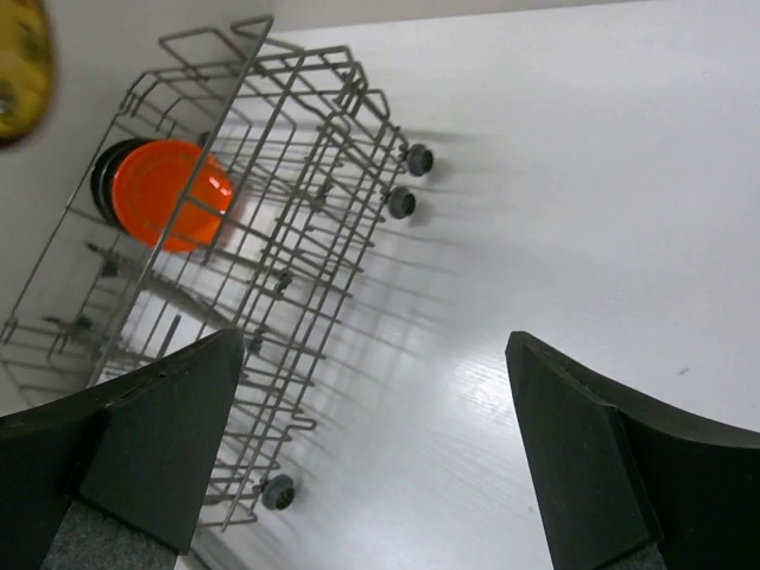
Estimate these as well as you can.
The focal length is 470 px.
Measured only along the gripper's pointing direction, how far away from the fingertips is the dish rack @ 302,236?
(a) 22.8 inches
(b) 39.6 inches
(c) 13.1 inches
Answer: c
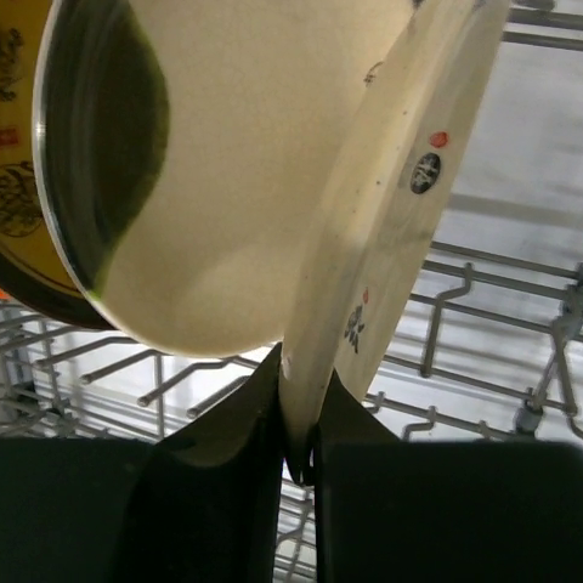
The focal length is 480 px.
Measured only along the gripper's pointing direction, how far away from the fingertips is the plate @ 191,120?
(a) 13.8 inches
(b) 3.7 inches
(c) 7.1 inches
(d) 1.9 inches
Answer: d
